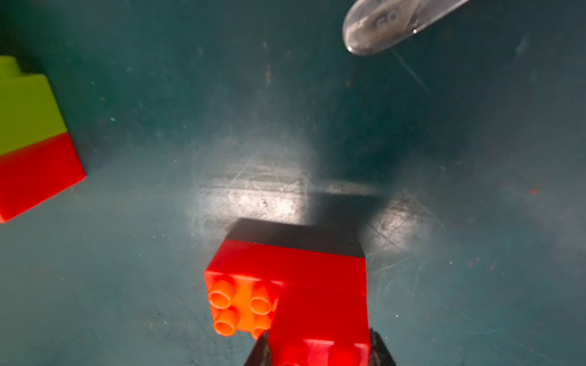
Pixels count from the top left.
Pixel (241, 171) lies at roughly 0.11 metres from the camera.
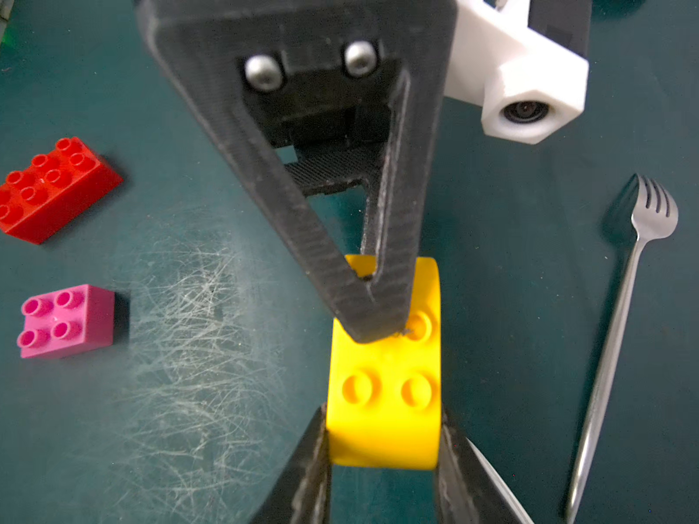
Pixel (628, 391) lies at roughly 0.16 metres from the camera.
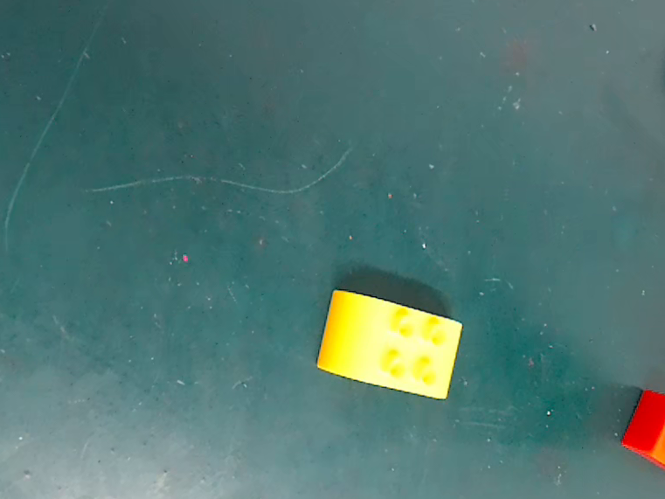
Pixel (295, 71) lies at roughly 0.24 metres from the camera.
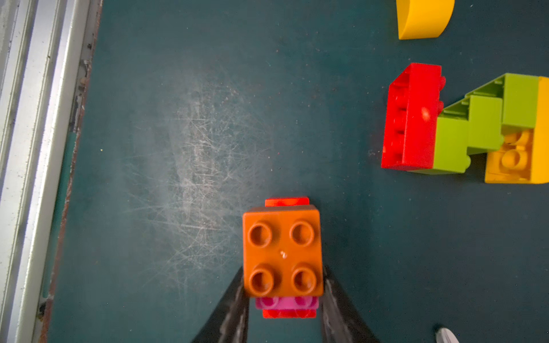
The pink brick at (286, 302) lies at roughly 0.09 metres from the camera.
